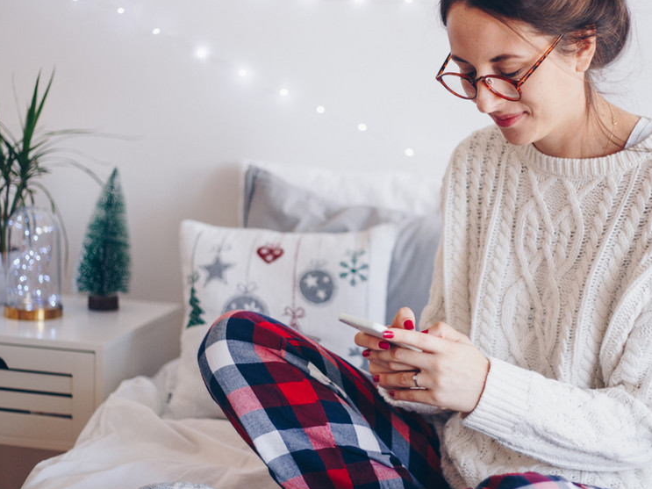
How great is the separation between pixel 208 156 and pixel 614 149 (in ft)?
3.88

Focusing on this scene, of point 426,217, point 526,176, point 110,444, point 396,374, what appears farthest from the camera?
point 426,217

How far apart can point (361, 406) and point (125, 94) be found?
1.26 meters

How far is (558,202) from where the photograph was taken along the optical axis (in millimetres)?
1091

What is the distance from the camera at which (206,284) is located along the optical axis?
156 cm

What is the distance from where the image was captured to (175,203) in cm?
201

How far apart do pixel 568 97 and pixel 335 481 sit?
2.10 ft

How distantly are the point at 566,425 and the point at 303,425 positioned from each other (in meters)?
0.36

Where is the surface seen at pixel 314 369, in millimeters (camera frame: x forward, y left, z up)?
(1131, 17, -195)

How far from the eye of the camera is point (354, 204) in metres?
1.72

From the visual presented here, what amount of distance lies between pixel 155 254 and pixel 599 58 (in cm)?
137

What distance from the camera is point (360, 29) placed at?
1.83 metres

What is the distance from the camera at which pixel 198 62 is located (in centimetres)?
193

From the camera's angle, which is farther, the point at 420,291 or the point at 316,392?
the point at 420,291

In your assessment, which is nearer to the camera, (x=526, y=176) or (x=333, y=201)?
(x=526, y=176)

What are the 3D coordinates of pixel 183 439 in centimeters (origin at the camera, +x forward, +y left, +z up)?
(138, 27, -37)

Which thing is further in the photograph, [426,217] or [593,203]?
[426,217]

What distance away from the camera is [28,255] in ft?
5.79

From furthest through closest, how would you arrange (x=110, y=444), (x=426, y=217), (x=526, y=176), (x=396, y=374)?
(x=426, y=217) > (x=110, y=444) > (x=526, y=176) > (x=396, y=374)

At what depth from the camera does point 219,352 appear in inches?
41.9

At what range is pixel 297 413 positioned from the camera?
1.04 meters

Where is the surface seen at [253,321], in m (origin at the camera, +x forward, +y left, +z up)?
(1.10, 0.11, -0.12)

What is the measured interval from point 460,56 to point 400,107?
841 mm
